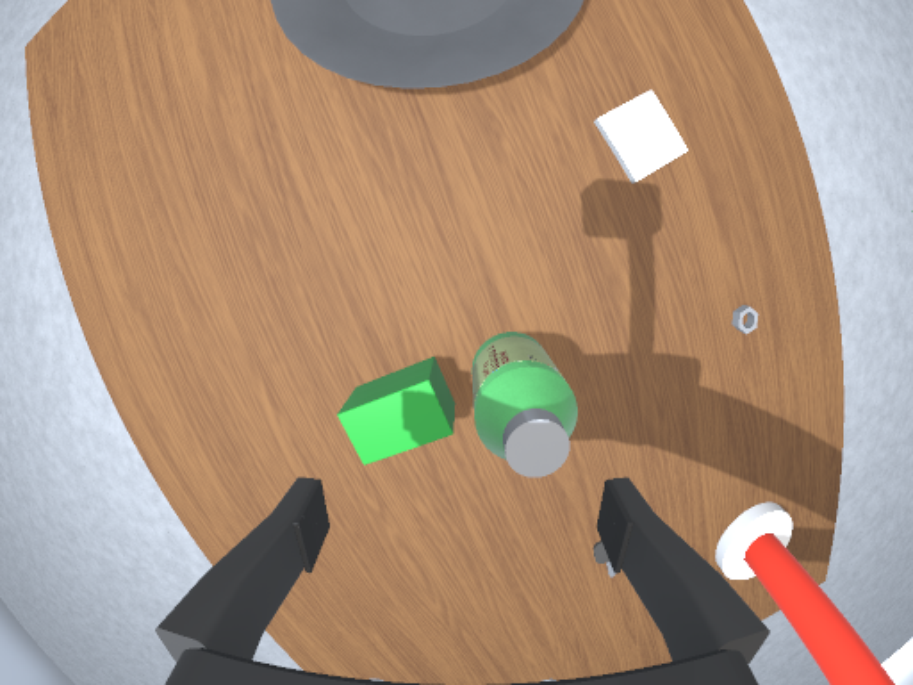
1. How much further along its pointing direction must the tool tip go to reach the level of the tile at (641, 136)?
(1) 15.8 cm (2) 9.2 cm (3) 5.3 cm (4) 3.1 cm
1
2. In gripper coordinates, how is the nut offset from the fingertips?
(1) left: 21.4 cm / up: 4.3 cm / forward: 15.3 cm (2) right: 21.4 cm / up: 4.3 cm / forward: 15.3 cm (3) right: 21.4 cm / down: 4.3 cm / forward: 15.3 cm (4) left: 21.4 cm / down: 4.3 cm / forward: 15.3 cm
2
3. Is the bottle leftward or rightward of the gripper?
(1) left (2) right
2
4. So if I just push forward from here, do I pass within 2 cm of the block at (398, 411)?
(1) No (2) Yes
1
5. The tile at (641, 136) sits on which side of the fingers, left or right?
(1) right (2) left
1
